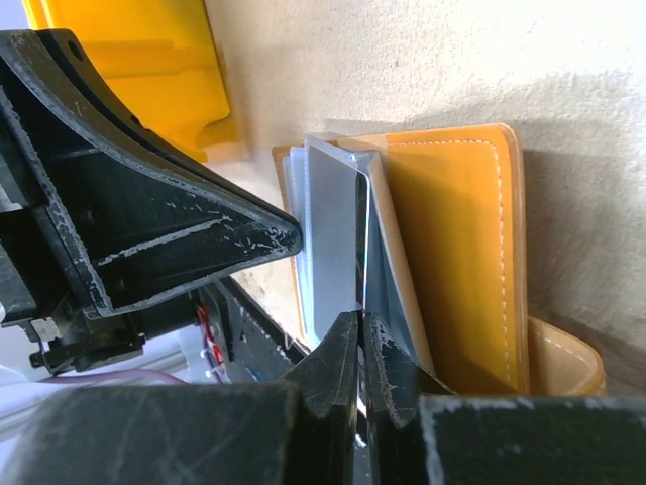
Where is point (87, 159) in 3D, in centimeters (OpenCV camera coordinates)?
(-8.2, -2.9, 16.3)

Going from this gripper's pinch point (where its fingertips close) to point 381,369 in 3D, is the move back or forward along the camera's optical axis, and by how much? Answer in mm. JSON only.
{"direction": "back", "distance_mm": 57}

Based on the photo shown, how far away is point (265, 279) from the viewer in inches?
12.09

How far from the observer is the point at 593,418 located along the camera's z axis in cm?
3.0

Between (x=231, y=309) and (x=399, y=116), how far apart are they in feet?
0.992

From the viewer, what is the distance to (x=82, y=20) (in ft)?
0.730

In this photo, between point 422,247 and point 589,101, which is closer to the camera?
point 589,101

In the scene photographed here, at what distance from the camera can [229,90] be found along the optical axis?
0.263 meters

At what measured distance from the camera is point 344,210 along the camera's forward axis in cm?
15.1

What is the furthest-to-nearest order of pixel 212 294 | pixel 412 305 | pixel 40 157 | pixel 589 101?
pixel 212 294, pixel 40 157, pixel 412 305, pixel 589 101

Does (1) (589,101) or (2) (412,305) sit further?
(2) (412,305)

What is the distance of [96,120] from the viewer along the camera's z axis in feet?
0.519

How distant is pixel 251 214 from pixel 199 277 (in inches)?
1.33

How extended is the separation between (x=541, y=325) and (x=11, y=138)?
0.163 metres

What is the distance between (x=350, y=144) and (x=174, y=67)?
141mm

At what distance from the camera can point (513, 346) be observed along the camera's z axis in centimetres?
10.4

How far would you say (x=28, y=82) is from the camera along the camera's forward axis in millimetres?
140

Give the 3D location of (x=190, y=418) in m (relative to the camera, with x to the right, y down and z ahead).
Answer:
(-0.010, 0.013, 0.033)

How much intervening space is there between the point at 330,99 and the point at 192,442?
6.14 inches

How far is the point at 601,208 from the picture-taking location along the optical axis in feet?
0.289

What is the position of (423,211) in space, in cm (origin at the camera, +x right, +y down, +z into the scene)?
(2.9, -0.9, 12.4)

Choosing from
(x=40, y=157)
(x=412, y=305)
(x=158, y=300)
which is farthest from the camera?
(x=158, y=300)

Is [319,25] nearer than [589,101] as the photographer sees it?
No

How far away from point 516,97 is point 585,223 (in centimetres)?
3.3

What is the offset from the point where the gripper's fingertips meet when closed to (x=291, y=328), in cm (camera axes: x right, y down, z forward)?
(-3.4, 2.9, 14.4)

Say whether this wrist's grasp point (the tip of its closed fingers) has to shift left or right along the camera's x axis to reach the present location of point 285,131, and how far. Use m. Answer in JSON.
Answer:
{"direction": "left", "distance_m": 0.031}

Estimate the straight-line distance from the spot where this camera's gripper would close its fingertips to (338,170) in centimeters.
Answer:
5.3
